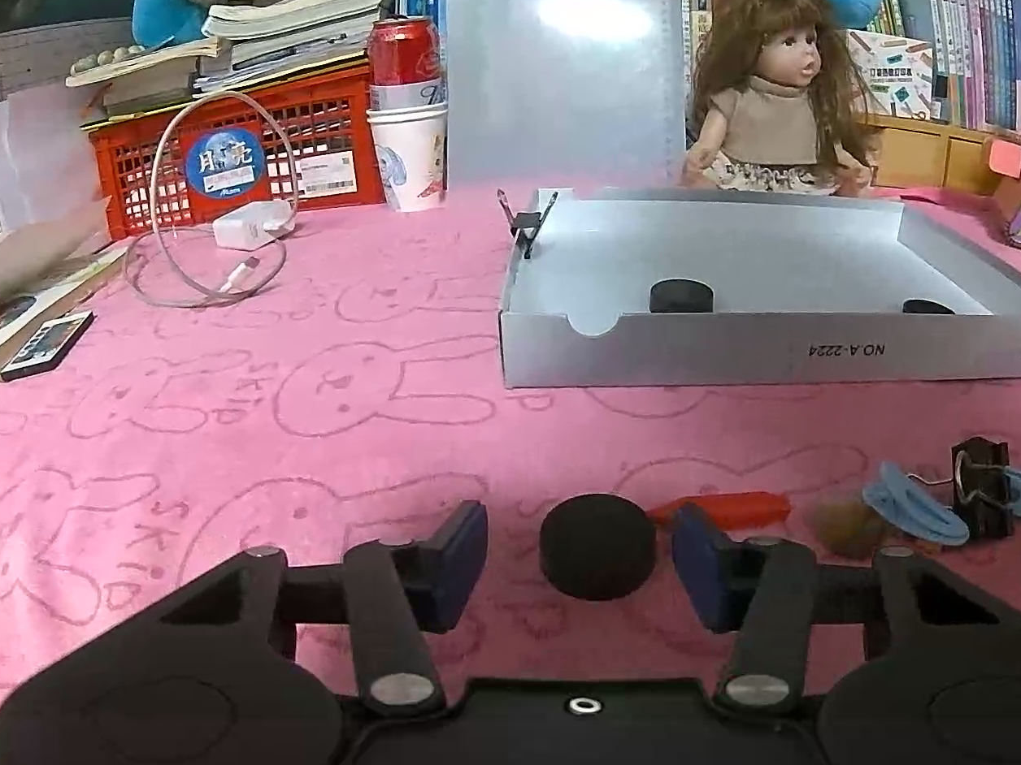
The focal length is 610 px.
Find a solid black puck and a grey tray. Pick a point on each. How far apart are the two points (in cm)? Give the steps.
Solid black puck: pixel (597, 542), depth ≈ 16.7 cm
Grey tray: pixel (814, 278), depth ≈ 36.6 cm
Difference in the image plane ≈ 17.8 cm
Depth difference = 36.6 - 16.7 = 19.9 cm
Straight-line distance = sqrt(difference in the image plane^2 + depth difference^2) = sqrt(17.8^2 + 19.9^2) = 26.7 cm
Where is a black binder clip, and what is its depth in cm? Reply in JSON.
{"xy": [981, 491], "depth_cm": 16.6}
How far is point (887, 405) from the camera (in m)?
0.242
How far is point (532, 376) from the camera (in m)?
0.254
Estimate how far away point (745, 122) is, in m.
0.528
